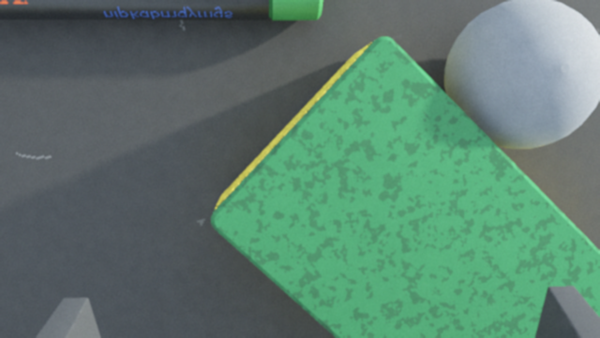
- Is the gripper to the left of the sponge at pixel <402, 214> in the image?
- Yes
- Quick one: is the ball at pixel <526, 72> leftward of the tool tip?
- No
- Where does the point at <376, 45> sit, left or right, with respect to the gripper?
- Should be right.
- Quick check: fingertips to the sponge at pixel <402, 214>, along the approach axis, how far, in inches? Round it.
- 1 inch forward.
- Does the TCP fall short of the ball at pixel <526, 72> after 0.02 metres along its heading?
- Yes
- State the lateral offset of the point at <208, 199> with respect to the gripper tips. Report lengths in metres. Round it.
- From here, 0.03 metres to the left.
